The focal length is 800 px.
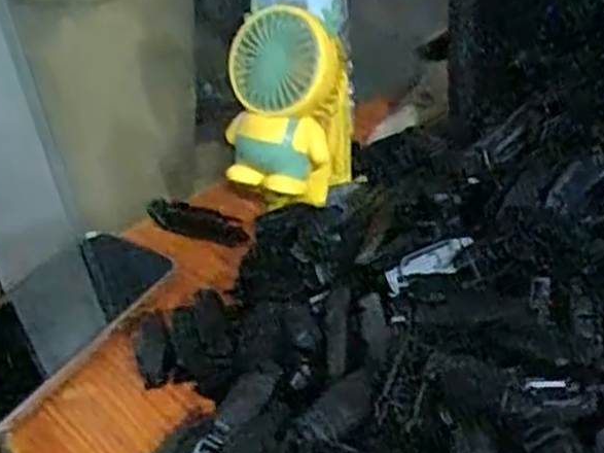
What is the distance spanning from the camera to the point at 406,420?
0.34 meters

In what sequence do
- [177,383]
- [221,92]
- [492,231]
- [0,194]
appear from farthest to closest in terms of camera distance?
1. [221,92]
2. [0,194]
3. [177,383]
4. [492,231]

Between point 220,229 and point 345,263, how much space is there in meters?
0.12

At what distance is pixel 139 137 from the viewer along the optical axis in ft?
2.79

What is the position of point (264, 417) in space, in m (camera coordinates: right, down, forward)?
(-0.018, 0.092, 0.389)

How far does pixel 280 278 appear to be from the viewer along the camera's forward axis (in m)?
0.47

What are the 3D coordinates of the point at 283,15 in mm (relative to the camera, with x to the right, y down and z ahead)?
(-11, -126, 481)

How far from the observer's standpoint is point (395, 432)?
1.131 ft

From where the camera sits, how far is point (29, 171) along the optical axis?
52.5 centimetres

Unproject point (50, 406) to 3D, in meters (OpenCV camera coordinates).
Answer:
(-0.138, 0.099, 0.446)

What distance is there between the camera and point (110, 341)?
0.48 meters

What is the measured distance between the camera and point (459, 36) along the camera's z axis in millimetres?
498

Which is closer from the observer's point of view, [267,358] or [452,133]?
[267,358]

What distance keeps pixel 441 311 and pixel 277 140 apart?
0.16 m

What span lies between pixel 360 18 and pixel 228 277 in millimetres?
519

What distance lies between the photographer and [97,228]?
1.886 ft

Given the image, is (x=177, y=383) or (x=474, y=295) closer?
(x=474, y=295)

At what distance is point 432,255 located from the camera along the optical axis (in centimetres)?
40.2

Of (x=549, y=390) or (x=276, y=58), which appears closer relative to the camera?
(x=549, y=390)

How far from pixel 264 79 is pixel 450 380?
0.773ft

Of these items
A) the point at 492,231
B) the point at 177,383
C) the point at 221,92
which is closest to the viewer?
the point at 492,231

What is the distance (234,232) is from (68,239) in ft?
0.38

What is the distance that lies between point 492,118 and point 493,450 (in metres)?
0.22
